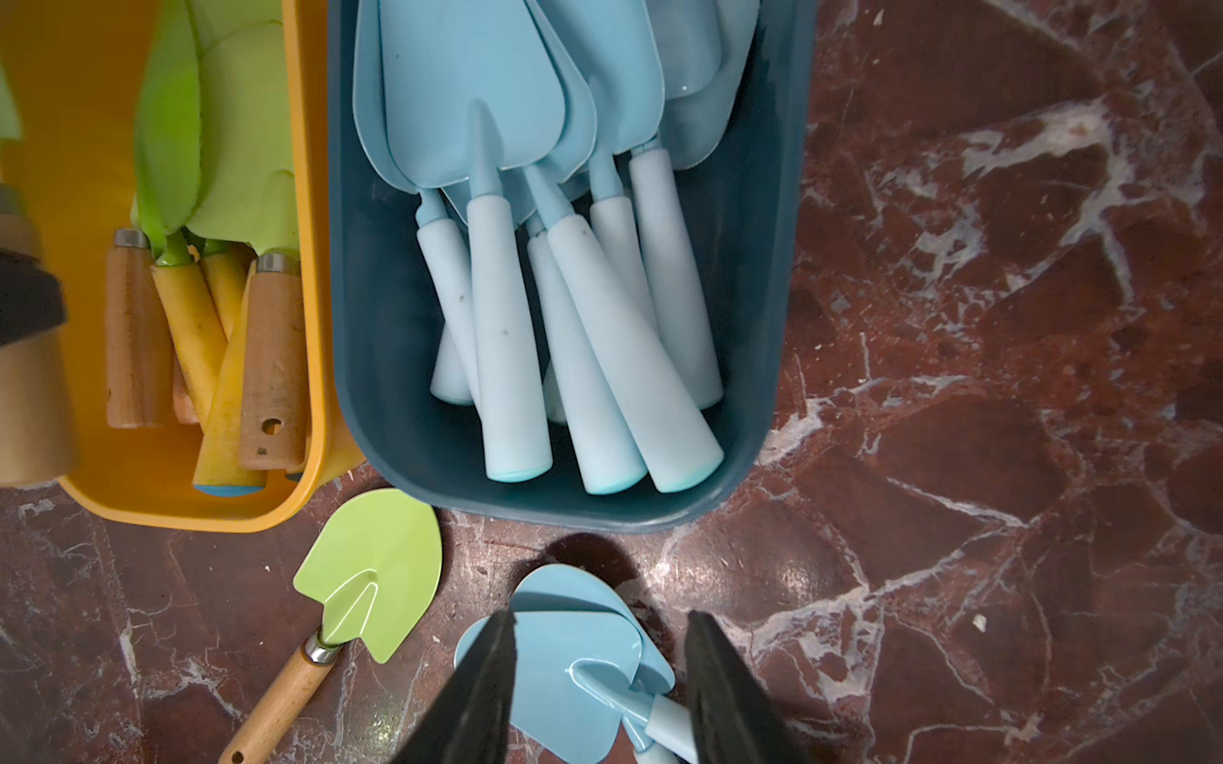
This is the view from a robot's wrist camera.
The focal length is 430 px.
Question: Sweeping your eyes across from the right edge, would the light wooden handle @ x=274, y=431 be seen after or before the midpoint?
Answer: After

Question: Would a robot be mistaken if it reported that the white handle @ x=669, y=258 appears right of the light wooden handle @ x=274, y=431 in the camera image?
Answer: No

